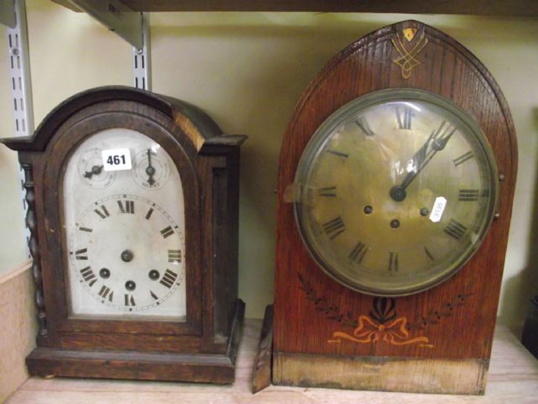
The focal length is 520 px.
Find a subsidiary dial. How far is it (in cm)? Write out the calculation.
Location: (151, 168)
Edge pixels: (151, 147), (151, 189)
Size in pixels = 189 - 147 = 42 px
Real size ≈ 4.6 cm
Depth = focal length * real size / size in pixels = 520 * 4.6 / 42 = 57.0 cm
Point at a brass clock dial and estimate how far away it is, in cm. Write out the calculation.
Location: (395, 192)
Edge pixels: (333, 278), (456, 106)
Size in pixels = sqrt((456 - 333)^2 + (278 - 106)^2) = 211 px
Real size ≈ 22.3 cm
Depth = focal length * real size / size in pixels = 520 * 22.3 / 211 = 55.0 cm
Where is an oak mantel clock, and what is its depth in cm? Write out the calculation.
Location: (394, 217)
Edge pixels: (372, 387), (415, 21)
Size in pixels = sqrt((415 - 372)^2 + (387 - 21)^2) = 369 px
Real size ≈ 39.6 cm
Depth = focal length * real size / size in pixels = 520 * 39.6 / 369 = 55.8 cm
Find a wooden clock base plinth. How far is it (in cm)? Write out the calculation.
Location: (141, 363)
Edge pixels: (28, 368), (236, 356)
Size in pixels = sqrt((236 - 28)^2 + (368 - 356)^2) = 208 px
Real size ≈ 24.2 cm
Depth = focal length * real size / size in pixels = 520 * 24.2 / 208 = 60.5 cm
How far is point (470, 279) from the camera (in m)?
0.574
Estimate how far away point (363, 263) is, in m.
0.563
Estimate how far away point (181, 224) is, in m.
0.589
